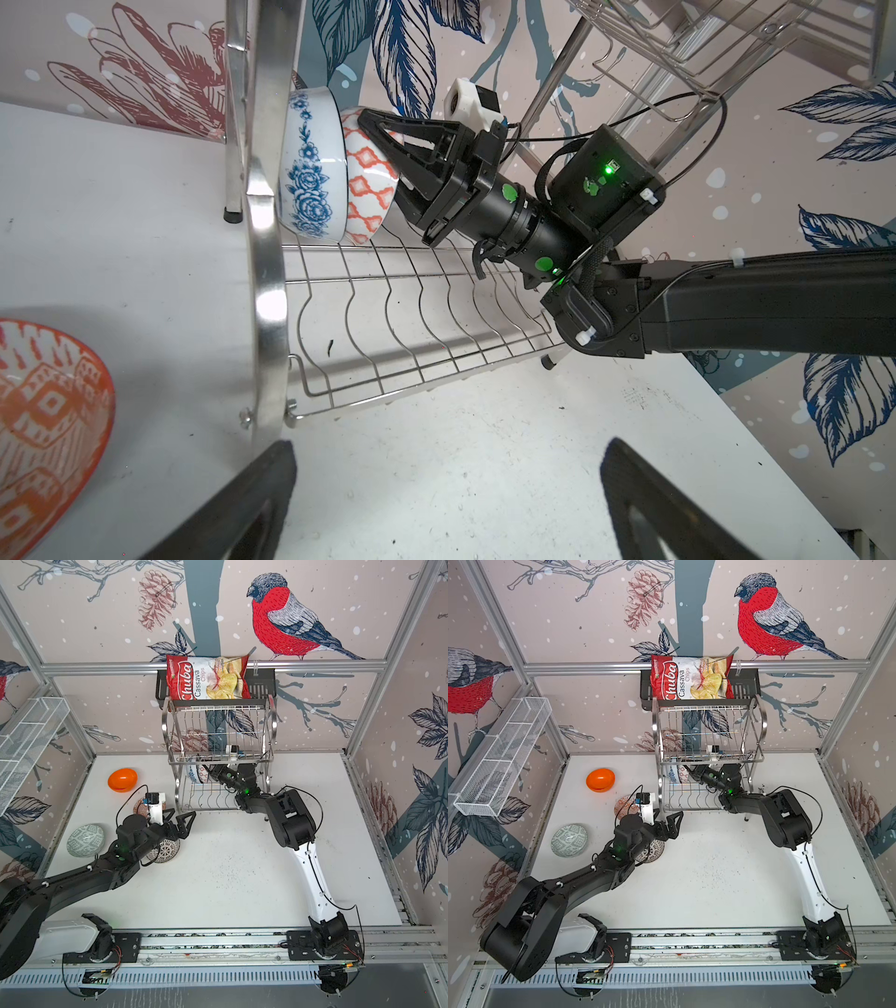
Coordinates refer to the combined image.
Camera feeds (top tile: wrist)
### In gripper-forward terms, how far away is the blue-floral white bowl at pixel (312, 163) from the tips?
About 16.2 cm.

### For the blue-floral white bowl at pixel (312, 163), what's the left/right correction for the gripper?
Left by 8.8 cm.

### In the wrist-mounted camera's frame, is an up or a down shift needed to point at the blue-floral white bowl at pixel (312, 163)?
Up.

